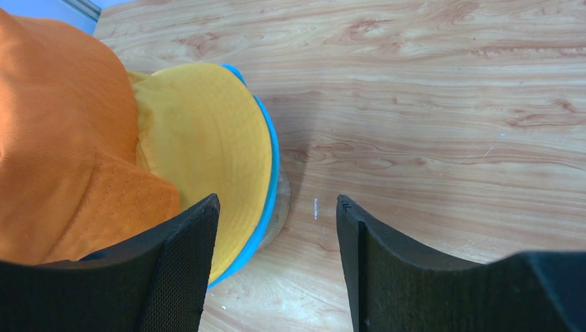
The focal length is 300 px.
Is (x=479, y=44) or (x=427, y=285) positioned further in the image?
(x=479, y=44)

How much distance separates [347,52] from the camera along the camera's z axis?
414 millimetres

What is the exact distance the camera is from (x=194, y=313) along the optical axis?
11.0 centimetres

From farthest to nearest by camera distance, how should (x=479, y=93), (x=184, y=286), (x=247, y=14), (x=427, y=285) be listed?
(x=247, y=14), (x=479, y=93), (x=184, y=286), (x=427, y=285)

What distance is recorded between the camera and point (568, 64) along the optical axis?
0.29m

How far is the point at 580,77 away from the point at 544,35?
0.06 m

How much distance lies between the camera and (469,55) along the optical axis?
0.34 meters

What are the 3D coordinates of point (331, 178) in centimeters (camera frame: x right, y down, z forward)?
(5.3, 1.8, 37.9)

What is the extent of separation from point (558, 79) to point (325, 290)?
32.9 centimetres

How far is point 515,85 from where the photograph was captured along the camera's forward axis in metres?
0.31

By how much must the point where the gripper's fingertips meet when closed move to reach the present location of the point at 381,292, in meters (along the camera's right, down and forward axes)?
(0.030, 0.015, -0.071)

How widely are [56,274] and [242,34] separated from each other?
1.757ft

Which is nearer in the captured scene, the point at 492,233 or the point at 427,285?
the point at 427,285

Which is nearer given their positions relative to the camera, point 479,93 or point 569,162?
point 569,162

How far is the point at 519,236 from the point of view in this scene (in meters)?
0.28

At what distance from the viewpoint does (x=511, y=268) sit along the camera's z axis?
0.04 metres

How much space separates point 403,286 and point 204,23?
0.62 meters

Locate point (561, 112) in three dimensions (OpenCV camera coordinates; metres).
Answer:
(0.265, -0.051, 0.287)

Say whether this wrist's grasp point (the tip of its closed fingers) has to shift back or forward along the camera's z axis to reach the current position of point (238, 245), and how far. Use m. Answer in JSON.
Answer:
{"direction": "forward", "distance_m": 0.120}

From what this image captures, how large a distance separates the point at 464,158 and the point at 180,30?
570mm

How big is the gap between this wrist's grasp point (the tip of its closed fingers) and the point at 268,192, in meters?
0.13

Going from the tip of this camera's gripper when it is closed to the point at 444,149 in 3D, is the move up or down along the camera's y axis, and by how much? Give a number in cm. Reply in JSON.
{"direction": "up", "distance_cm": 3.6}

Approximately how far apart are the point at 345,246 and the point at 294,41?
1.329ft

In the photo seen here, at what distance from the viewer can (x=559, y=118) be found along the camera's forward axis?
28.7cm

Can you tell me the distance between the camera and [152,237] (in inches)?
3.55

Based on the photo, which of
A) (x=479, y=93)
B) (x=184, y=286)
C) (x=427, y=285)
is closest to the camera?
(x=427, y=285)

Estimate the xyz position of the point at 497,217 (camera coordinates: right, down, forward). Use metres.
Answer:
(0.205, 0.053, 0.290)
